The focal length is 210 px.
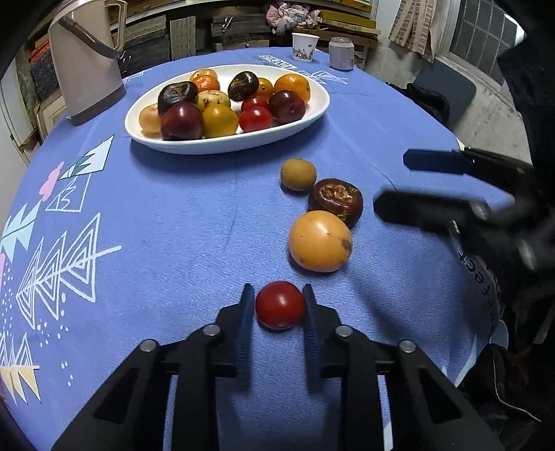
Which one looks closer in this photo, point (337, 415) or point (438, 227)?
point (438, 227)

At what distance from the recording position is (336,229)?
122 millimetres

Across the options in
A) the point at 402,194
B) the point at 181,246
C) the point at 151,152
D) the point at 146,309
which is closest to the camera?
the point at 402,194

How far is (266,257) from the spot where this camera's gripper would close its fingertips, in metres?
0.024

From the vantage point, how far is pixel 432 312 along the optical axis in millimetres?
121

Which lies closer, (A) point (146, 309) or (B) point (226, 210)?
(A) point (146, 309)

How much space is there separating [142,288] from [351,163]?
21.3 centimetres

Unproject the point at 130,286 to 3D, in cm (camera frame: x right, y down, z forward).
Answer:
(-10.4, 3.5, 12.1)

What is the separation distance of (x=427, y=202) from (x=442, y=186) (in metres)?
0.196

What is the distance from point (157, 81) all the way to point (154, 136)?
0.330 meters

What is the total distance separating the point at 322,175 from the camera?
18.5 cm

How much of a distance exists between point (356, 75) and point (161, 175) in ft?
1.679

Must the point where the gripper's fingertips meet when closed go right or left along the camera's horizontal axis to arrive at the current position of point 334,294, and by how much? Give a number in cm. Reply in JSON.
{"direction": "right", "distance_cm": 3.6}

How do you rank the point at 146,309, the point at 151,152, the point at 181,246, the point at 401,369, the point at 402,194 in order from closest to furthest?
1. the point at 401,369
2. the point at 402,194
3. the point at 146,309
4. the point at 181,246
5. the point at 151,152

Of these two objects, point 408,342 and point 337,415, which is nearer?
point 408,342

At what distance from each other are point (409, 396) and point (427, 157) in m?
0.161

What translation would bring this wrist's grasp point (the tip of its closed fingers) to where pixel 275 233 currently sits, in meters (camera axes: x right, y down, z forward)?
(-0.002, -0.036, 0.020)

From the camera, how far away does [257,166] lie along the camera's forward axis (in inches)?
7.32

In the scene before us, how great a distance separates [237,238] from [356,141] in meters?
0.182

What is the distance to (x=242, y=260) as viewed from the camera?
0.139 metres

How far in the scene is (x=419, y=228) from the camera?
7.5cm

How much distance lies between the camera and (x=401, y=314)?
0.122m

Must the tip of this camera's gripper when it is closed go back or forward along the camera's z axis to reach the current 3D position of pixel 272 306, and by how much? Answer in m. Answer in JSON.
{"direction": "back", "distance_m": 0.027}

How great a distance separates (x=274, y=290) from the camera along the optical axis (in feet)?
0.356

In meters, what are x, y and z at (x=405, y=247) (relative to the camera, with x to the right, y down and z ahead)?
(0.103, 0.009, 0.151)

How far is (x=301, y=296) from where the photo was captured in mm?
111

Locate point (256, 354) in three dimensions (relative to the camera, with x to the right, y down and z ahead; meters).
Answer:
(-0.012, 0.067, 0.108)
